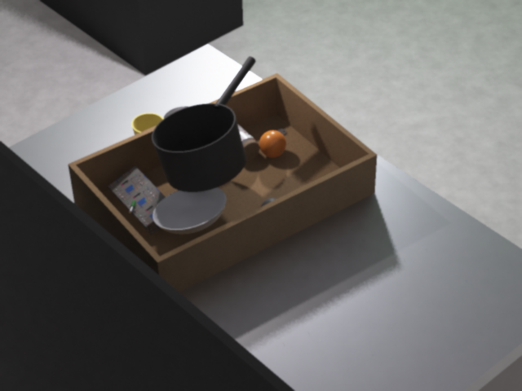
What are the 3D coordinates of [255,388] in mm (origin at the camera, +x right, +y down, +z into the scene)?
(-9, 335, 2096)

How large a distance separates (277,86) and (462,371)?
3.081ft

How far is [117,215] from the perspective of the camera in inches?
105.84

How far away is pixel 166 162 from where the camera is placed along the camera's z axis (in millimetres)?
2762

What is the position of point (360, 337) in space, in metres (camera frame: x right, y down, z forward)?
(0.210, 0.302, 2.568)

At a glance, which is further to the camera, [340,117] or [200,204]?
[340,117]

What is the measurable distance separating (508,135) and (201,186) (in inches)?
80.62

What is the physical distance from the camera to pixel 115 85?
15.690 feet

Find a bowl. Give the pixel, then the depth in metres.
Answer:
(189, 210), 2.790 metres

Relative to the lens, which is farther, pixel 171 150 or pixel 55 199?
pixel 171 150

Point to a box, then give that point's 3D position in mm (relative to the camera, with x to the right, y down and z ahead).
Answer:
[139, 193], at (-284, -5, 2847)

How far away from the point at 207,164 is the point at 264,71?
214.9 cm

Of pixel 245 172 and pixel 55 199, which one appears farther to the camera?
pixel 245 172

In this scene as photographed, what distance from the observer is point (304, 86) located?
15.603 ft

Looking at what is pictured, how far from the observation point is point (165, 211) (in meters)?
2.780

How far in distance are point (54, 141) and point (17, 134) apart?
5.067ft

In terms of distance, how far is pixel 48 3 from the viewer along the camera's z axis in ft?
17.022

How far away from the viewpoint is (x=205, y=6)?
485.7 cm

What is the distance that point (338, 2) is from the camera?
17.056ft
